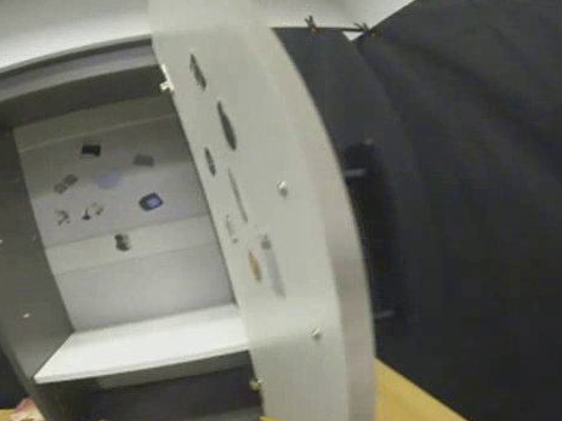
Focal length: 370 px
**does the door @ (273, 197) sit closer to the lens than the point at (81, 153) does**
Yes

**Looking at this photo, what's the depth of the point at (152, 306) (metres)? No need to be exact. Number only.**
0.86

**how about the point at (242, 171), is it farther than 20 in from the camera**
No

